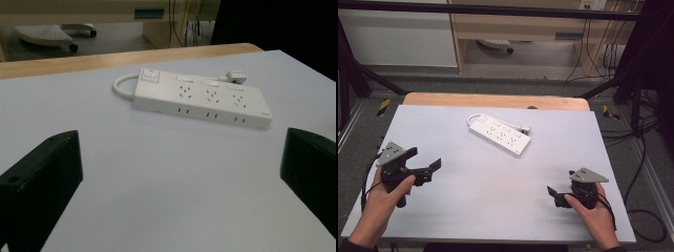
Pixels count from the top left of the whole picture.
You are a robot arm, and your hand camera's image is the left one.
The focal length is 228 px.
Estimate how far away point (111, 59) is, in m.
0.500
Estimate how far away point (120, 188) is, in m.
0.243
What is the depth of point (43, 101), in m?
0.330
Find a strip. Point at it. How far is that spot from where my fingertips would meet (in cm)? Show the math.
Where the fingertips would meet: at (178, 138), depth ~ 11.2 cm
Strip: at (203, 97), depth ~ 35.4 cm
Forward = object depth - fingertip depth = 35.4 - 11.2 = 24.2 cm
Right of the fingertips ~ 6.2 cm
Down from the fingertips ~ -5.1 cm
Total distance = sqrt(forward**2 + right**2 + down**2) = sqrt(24.2**2 + 6.2**2 + (-5.1)**2) = 25.5 cm
